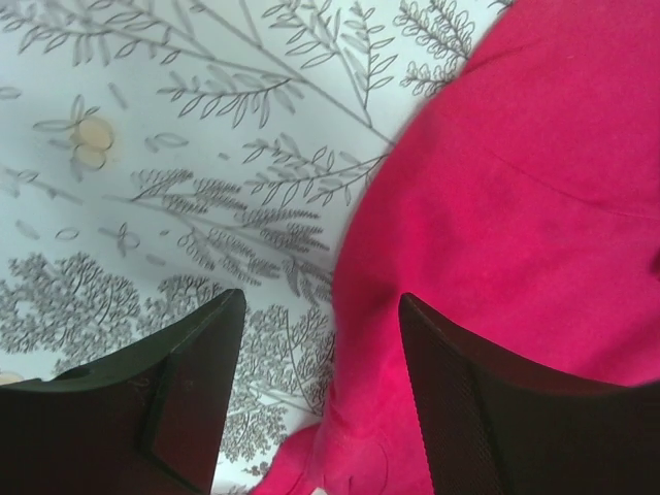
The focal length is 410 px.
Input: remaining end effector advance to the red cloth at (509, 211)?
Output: about 22mm
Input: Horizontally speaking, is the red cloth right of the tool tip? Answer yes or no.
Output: yes
